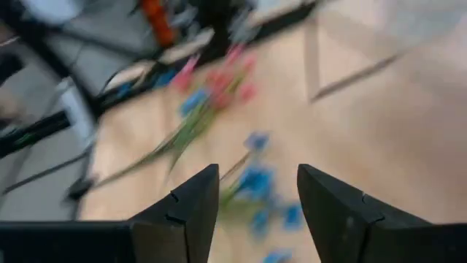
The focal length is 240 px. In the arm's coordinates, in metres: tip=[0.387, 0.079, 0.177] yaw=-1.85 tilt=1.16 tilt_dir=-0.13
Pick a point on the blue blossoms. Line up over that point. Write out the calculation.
Blue blossoms: at (255, 179)
Going straight down, the gripper lands: below the image
Offset right in the image ≈ -0.044 m
Offset up in the image ≈ 0.112 m
Image right, in the arm's axes = (cos(yaw), sin(yaw)) = (cos(-1.85), sin(-1.85)) = (-0.276, -0.961)
Image up, in the arm's axes = (-sin(yaw), cos(yaw)) = (0.961, -0.276)
Move = offset right · image right + offset up · image up = -0.044 · (-0.276, -0.961) + 0.112 · (0.961, -0.276) = (0.120, 0.011) m
Goal = tip + move = (0.387, 0.079) + (0.120, 0.011) = (0.507, 0.090) m
Distance to move = √(0.120² + 0.011²) = 0.121 m
Lined up before the move (within 0.02 m)? 0.121 ≥ 0.02, so no
